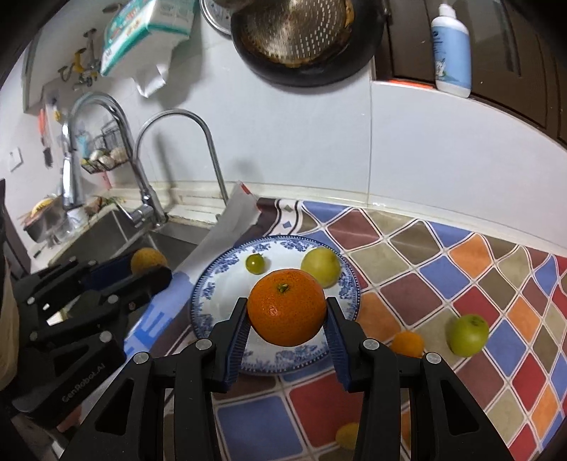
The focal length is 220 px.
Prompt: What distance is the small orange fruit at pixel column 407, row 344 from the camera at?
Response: 17.6 centimeters.

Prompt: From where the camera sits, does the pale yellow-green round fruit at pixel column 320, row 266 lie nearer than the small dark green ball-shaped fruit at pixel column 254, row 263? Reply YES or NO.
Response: YES.

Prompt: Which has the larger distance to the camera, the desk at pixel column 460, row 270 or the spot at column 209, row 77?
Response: The spot at column 209, row 77.

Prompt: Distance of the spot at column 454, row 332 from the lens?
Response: 17.0 centimeters.

